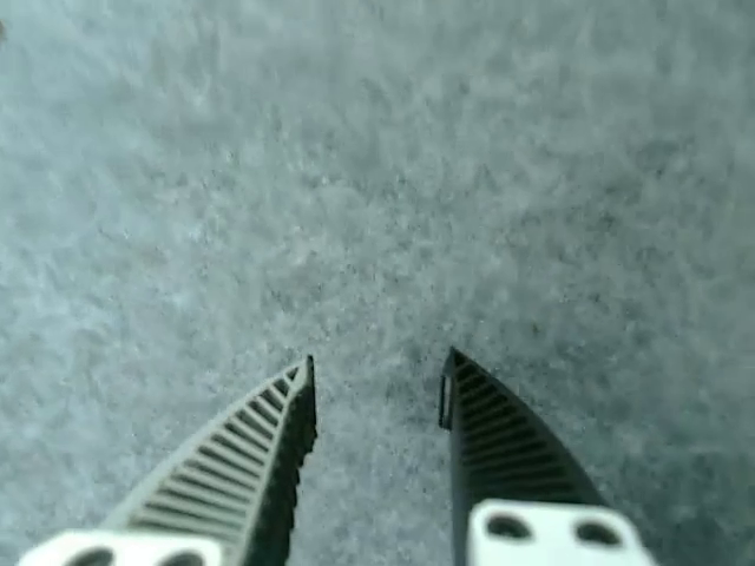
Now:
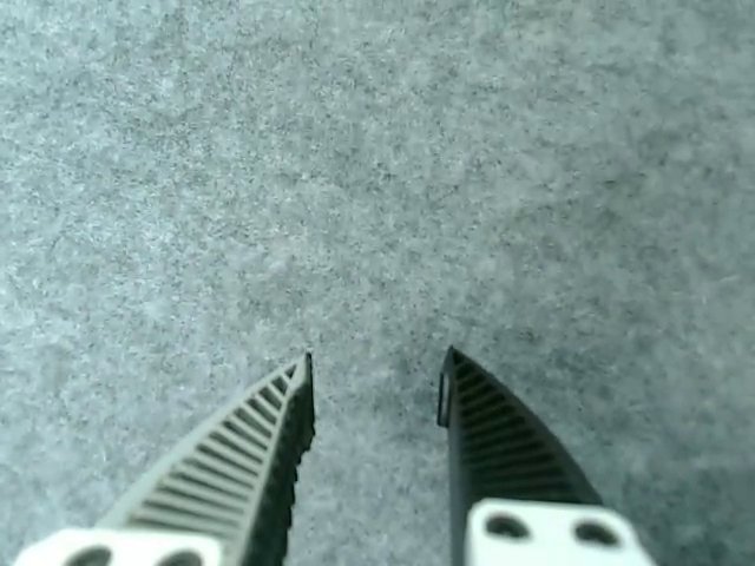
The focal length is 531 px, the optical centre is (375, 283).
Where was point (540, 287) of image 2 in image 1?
[544, 284]
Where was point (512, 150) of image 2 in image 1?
[518, 160]
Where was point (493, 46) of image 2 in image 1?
[502, 67]
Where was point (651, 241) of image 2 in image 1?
[649, 243]
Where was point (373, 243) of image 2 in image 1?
[387, 242]
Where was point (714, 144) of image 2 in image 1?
[708, 155]
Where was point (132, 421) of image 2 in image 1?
[159, 403]
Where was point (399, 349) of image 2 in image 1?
[411, 339]
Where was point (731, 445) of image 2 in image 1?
[728, 436]
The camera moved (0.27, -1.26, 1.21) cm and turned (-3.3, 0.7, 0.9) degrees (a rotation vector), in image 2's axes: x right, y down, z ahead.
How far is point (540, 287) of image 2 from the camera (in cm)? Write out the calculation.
In image 1: (544, 284)
Lens distortion: small
With the camera's turn undone = (544, 284) rotated by (3.3, -0.7, -0.9) degrees = (537, 251)
Parallax in y = 251 − 287 = -36 px
Pixels from centre = 251 − 283 = -32 px
Depth = (focal length × move down − pixels from centre × move ahead) ÷ parallax = (531 × (-1.26) − (-32) × 1.21) ÷ (-36) = (-669.06 − (-38.72)) ÷ (-36) = -630.34 ÷ (-36) = 17.5 cm
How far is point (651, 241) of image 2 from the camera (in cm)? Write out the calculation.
In image 1: (649, 243)
Lens distortion: small
With the camera's turn undone = (649, 243) rotated by (3.3, -0.7, -0.9) degrees = (642, 208)
Parallax in y = 208 − 241 = -33 px
Pixels from centre = 208 − 283 = -75 px
Depth = (focal length × move down − pixels from centre × move ahead) ÷ parallax = (531 × (-1.26) − (-75) × 1.21) ÷ (-33) = (-669.06 − (-90.75)) ÷ (-33) = -578.31 ÷ (-33) = 17.5 cm
